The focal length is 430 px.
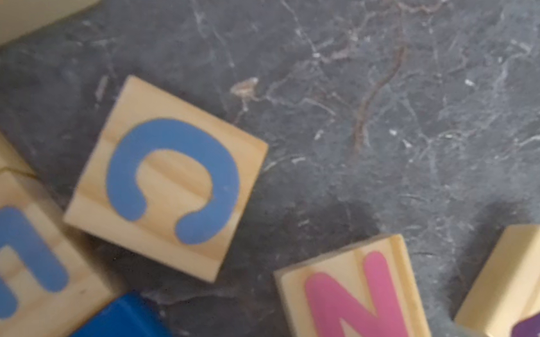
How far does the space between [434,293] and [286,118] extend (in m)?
0.057

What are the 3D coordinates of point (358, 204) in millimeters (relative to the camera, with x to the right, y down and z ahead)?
(23, 9, 107)

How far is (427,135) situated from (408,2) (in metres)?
0.034

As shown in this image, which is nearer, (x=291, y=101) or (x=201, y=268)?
(x=201, y=268)

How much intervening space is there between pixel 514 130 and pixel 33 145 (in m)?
0.120

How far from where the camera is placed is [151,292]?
0.099 meters

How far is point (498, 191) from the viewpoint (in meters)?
0.112

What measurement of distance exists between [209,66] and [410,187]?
5.7cm

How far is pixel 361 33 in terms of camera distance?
11.4cm

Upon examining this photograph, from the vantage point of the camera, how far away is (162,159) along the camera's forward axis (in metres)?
0.090

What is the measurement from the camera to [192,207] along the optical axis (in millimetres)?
89

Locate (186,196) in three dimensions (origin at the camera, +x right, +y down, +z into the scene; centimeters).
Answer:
(-1.6, 0.6, 8.9)

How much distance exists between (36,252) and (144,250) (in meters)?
0.018

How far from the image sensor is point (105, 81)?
10.5 centimetres

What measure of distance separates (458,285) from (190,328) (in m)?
0.069

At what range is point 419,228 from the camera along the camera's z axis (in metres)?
0.108

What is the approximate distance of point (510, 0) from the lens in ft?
0.399

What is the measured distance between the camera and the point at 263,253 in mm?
103

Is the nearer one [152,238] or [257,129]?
[152,238]

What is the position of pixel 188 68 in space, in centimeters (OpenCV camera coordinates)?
(-1.8, -2.1, 10.8)

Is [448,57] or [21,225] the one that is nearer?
[21,225]
